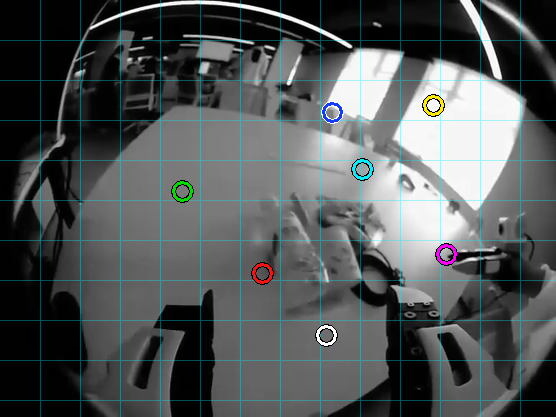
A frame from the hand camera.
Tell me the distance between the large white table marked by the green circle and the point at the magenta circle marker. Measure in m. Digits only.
0.804
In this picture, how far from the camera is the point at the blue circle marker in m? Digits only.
1.643
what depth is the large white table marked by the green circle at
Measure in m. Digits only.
0.297
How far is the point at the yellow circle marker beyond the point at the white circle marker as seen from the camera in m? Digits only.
1.615
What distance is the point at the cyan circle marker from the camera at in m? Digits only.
0.789
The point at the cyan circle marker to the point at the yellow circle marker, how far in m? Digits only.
2.480
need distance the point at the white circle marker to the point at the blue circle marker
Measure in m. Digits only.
1.891
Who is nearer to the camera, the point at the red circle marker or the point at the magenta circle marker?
point at the red circle marker
